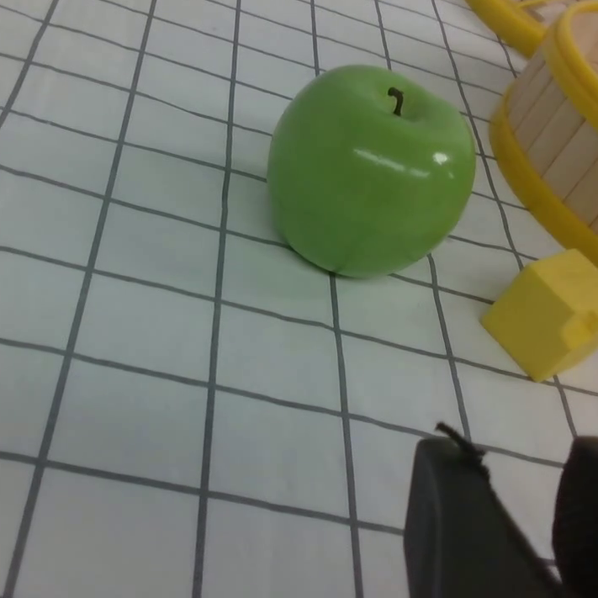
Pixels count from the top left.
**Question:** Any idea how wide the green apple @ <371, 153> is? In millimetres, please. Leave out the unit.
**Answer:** 76

